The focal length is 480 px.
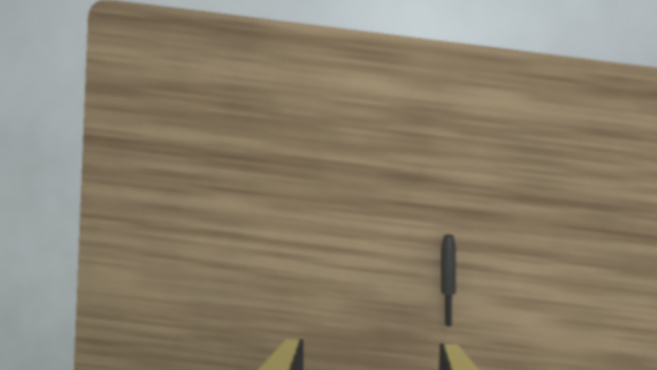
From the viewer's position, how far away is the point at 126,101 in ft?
0.809

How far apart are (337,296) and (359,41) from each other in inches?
5.11

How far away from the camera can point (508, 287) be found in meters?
0.246

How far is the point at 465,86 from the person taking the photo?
23.5 cm

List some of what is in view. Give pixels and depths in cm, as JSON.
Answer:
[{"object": "plug", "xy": [448, 275], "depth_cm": 24.0}]

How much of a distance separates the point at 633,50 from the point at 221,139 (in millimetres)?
208

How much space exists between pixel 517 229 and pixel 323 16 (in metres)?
0.144

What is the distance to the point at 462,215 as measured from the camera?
24.3cm

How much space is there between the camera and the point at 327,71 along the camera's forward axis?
23.9 centimetres

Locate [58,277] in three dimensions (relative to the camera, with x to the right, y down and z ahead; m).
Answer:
(-0.141, 0.049, 0.262)

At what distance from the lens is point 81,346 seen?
0.265 meters

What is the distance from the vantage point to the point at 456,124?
0.238 metres

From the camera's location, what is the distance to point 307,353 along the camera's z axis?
0.258 metres

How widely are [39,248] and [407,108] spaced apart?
0.203m

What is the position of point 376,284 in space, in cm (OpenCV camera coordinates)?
(2.6, 5.2, 25.0)
